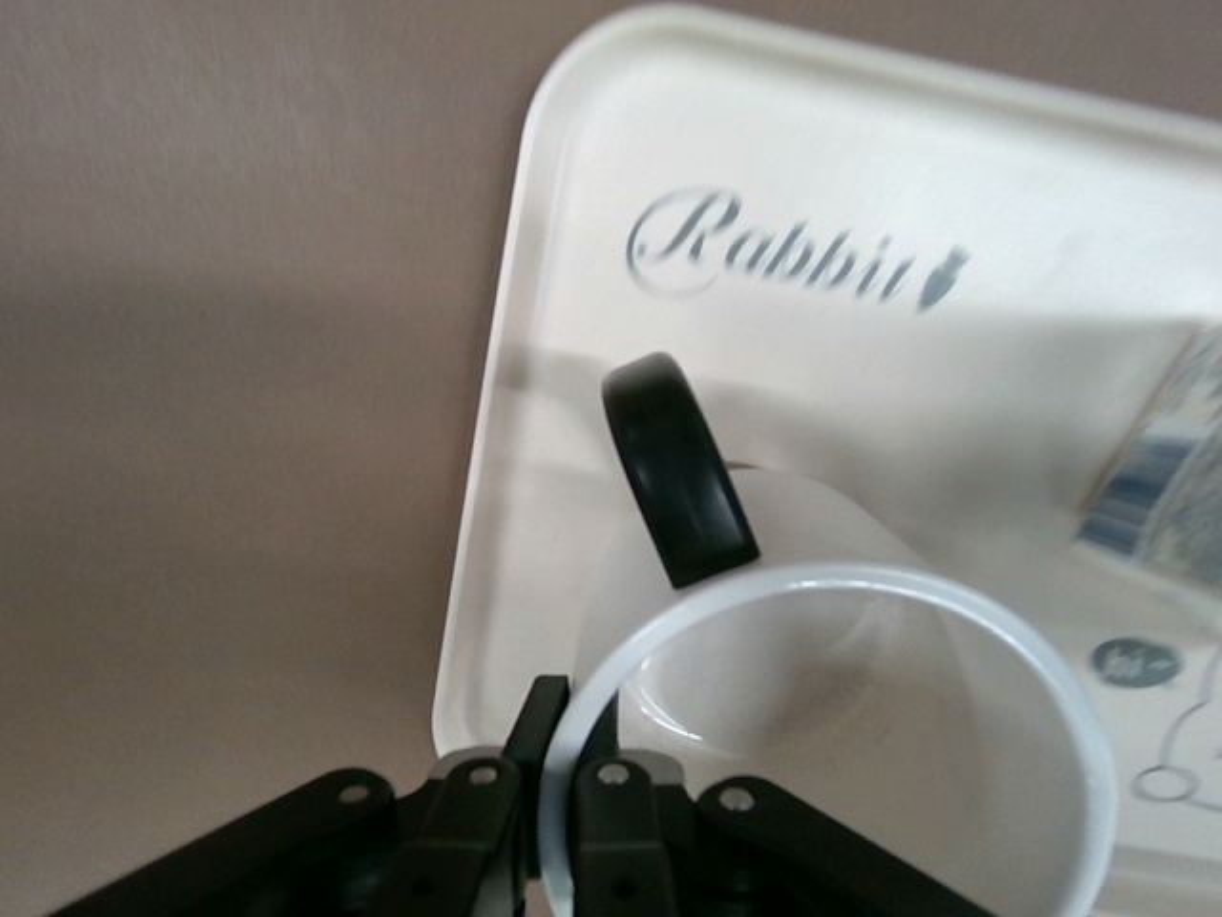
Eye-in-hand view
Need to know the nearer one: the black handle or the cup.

black handle

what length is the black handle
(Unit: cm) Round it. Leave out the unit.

4

